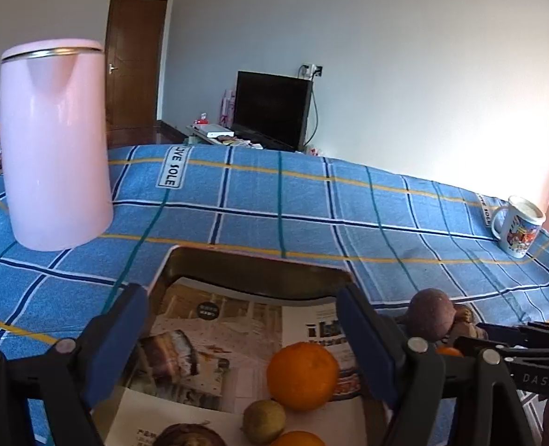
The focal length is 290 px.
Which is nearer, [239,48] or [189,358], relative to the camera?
[189,358]

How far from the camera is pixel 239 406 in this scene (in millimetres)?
154

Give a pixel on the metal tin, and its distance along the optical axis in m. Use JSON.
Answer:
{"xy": [249, 266], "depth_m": 0.233}

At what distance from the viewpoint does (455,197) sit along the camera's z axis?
19.20 inches

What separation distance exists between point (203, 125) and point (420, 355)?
7.978ft

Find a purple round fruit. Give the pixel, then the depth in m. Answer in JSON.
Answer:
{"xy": [433, 315], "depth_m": 0.207}

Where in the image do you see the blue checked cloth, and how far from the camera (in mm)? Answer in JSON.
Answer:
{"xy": [295, 200], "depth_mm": 404}

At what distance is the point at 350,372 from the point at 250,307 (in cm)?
9.9

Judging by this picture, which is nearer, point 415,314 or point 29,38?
point 415,314

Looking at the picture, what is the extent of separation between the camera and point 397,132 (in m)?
1.32

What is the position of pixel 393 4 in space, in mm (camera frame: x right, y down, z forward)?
(677, -1128, 1086)

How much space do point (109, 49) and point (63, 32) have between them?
778 mm

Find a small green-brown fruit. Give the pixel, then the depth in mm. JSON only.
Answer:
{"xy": [264, 421], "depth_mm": 129}

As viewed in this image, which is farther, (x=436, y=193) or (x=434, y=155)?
(x=434, y=155)

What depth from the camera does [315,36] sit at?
155.3 centimetres

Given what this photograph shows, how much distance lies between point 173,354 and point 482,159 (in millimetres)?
1366

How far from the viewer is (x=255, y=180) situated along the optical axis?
0.41 meters

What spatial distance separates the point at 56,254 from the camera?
0.23m

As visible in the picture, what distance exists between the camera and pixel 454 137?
42.95 inches

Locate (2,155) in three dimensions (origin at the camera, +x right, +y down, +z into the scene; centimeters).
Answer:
(-27.5, -6.7, 18.4)

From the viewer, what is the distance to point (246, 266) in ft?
0.77
